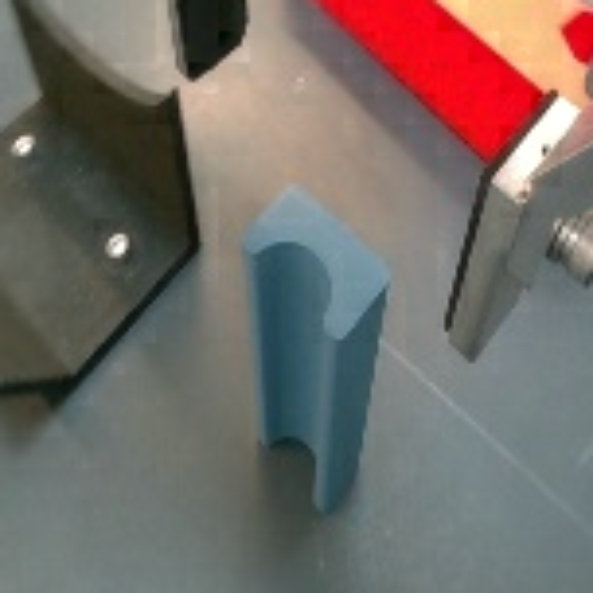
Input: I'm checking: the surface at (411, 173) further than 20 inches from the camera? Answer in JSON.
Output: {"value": false}
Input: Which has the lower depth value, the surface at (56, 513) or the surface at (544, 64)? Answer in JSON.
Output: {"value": "surface at (56, 513)"}
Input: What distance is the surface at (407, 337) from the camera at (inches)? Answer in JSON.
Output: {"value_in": 10.9}
